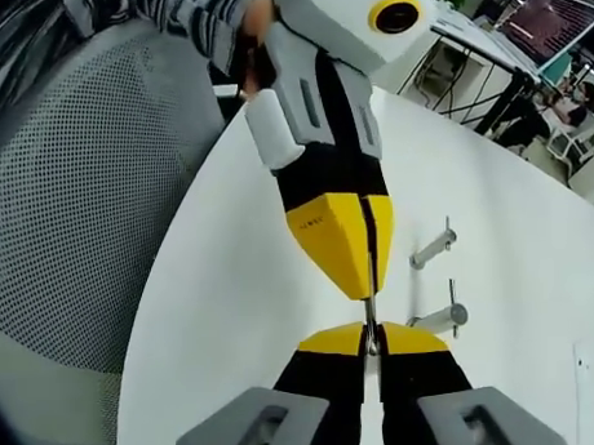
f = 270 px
(1) Which is at a greater distance from the camera, pixel <415, 200> or pixel <150, 218>? Return JSON.
Solution: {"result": "pixel <415, 200>"}
(2) Compute the depth of pixel <207, 35> in camera coordinates. Give it in centimetres. Return JSON.
Solution: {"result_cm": 15.2}
(3) What distance separates pixel <438, 328> from the camera (centimetres)? Return JSON.
Solution: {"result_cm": 19.2}
(4) Need depth of pixel <442, 128> from the camera. Give it in centimetres. Return JSON.
Solution: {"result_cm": 43.6}
(5) whats closer to the camera pixel <174, 247> or pixel <211, 182>
Return JSON.
Solution: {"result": "pixel <174, 247>"}
